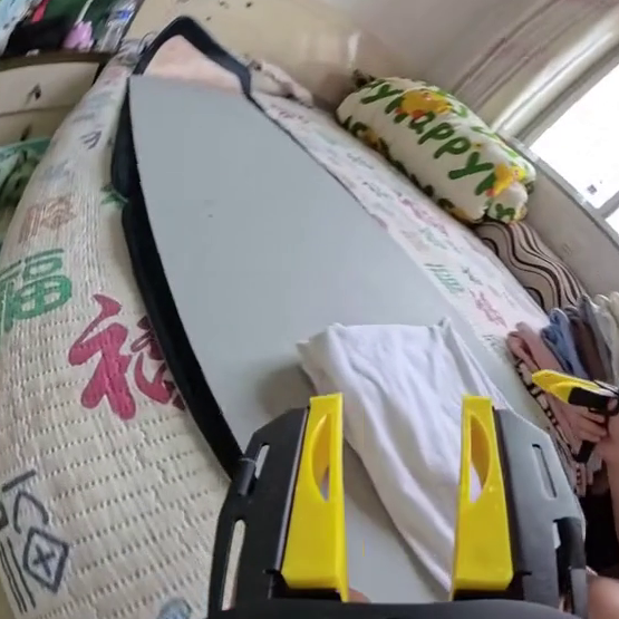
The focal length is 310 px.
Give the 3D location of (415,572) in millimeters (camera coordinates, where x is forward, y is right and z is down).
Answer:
(137, 56, 159)

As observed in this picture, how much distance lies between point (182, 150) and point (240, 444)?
0.447 metres

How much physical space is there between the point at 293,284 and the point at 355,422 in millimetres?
159

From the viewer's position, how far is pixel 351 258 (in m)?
0.415

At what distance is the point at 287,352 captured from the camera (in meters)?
0.243

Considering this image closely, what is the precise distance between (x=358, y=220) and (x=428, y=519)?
0.479m

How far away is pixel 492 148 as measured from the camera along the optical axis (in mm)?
1103

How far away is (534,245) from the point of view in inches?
45.36

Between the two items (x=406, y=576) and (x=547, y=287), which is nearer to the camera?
(x=406, y=576)

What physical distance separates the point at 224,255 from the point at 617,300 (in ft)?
2.134

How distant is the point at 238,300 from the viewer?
26.3 cm

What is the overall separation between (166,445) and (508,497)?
0.173 meters

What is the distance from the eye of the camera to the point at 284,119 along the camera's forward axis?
993 millimetres

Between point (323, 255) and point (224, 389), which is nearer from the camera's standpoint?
point (224, 389)

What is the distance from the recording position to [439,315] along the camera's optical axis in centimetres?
42.4

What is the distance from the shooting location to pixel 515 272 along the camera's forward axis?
114.6cm

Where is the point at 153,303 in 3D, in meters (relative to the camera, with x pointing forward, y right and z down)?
(0.230, -0.117, -0.009)

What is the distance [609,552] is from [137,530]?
4.232ft

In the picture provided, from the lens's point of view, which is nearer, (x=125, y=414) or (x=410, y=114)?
(x=125, y=414)

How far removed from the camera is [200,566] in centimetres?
11.8

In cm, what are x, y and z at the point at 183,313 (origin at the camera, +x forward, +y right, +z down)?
(22.7, -9.2, 0.0)

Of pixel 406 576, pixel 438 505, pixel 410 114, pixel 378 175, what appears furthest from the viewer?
pixel 410 114

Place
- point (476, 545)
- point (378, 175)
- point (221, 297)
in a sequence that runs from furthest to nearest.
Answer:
point (378, 175) > point (221, 297) > point (476, 545)
